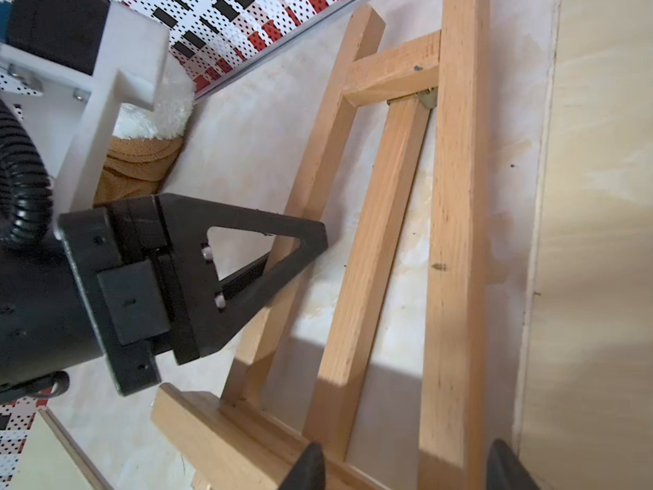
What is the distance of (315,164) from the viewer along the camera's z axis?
0.211 metres

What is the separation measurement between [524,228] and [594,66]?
7.0 cm

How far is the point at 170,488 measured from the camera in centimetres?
26.5

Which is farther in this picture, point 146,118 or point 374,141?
point 146,118

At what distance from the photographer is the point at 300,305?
22.4 centimetres

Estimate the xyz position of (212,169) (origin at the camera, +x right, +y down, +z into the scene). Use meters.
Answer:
(-0.112, -0.072, 0.405)

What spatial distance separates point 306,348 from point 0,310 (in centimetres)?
12.2

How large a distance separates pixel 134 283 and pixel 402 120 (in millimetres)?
139

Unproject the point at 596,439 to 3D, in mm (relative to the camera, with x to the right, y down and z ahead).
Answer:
(84, 57, 94)

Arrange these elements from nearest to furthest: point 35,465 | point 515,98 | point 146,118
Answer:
1. point 515,98
2. point 146,118
3. point 35,465

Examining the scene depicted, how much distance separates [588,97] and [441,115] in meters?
0.060

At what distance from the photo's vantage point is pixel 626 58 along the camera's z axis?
123 mm

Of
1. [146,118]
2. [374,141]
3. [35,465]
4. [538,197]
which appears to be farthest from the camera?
[35,465]

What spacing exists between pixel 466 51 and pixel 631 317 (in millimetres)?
116

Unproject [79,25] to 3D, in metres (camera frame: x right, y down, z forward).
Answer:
(-0.093, -0.080, 0.167)

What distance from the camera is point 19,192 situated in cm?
15.2

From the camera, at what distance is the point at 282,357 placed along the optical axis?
222 mm

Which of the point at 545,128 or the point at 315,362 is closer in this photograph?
the point at 545,128

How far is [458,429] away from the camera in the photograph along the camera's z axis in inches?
4.14

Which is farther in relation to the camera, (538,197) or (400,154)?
(400,154)

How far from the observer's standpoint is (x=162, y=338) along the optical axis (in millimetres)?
164

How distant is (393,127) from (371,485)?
0.160m

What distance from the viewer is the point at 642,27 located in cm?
12.2
